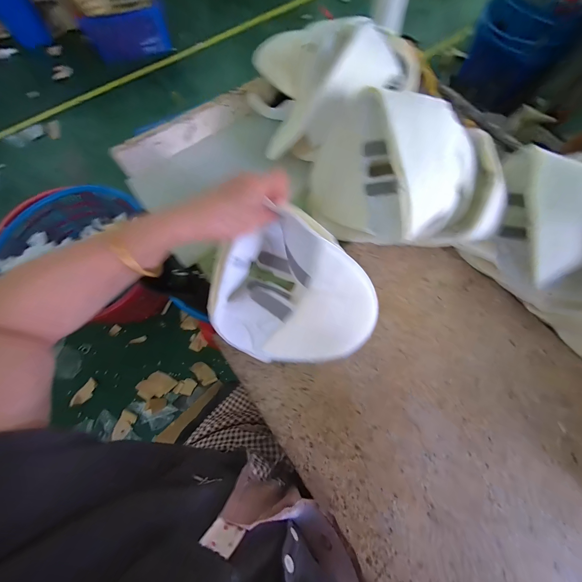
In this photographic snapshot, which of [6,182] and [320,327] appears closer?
[320,327]

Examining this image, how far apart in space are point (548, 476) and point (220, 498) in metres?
0.376

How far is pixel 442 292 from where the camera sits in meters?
0.388

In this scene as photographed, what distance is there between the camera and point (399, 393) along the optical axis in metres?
0.348

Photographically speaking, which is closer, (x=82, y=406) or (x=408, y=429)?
(x=408, y=429)

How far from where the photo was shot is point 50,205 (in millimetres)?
969

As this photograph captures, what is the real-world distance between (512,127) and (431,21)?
2.409 ft

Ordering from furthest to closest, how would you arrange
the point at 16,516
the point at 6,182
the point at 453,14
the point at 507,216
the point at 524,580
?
the point at 453,14 > the point at 6,182 > the point at 507,216 > the point at 524,580 > the point at 16,516

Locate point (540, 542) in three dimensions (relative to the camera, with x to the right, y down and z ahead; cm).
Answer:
(27.5, 27.6, 29.2)

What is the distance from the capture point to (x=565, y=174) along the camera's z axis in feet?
1.076

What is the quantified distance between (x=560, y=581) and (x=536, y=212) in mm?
411

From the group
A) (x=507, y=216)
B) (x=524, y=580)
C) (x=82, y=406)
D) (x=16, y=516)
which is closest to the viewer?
(x=16, y=516)

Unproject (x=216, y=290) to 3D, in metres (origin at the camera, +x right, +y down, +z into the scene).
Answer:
(-0.089, 0.000, 0.318)

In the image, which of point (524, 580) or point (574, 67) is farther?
point (574, 67)

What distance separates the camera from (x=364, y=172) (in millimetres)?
385

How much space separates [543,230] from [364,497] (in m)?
0.392

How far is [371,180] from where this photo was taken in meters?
0.384

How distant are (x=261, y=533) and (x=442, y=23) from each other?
7.137ft

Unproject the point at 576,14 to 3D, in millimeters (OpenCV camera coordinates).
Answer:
(1218, -1177, 1131)

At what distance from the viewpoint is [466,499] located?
1.010 ft

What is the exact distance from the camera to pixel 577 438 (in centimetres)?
32.6

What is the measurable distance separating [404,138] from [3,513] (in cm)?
42.9

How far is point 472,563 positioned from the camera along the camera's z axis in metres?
0.287
